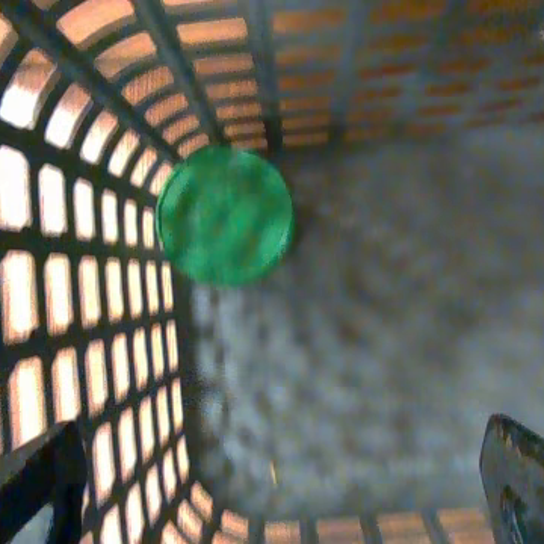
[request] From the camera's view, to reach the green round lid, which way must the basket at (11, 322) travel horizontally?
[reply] right
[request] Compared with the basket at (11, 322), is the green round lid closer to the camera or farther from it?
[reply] farther
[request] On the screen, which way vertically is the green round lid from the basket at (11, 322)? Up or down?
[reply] up
